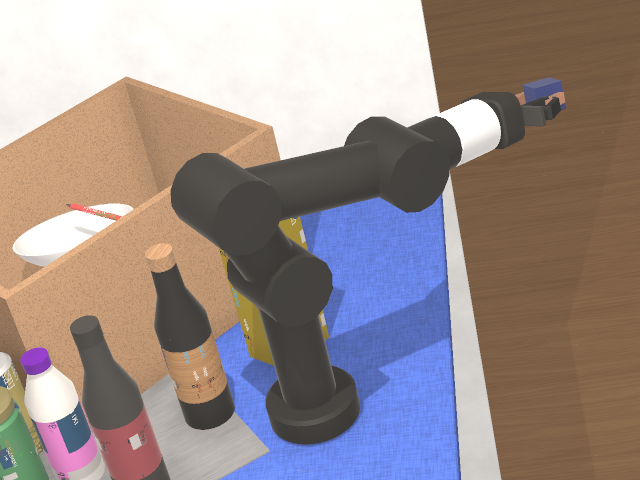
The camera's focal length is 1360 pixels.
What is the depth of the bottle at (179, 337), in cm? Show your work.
Real span ~ 5.7 cm
Opposite edges: (160, 344), (210, 327)
Apparent span = sqrt((210 - 160)**2 + (344 - 327)**2) = 53 px
Depth = focal length * real span / apparent span = 1360 * 5.7 / 53 = 146.3 cm
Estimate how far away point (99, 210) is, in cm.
170.9
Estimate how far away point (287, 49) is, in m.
1.919
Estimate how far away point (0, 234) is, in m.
1.780
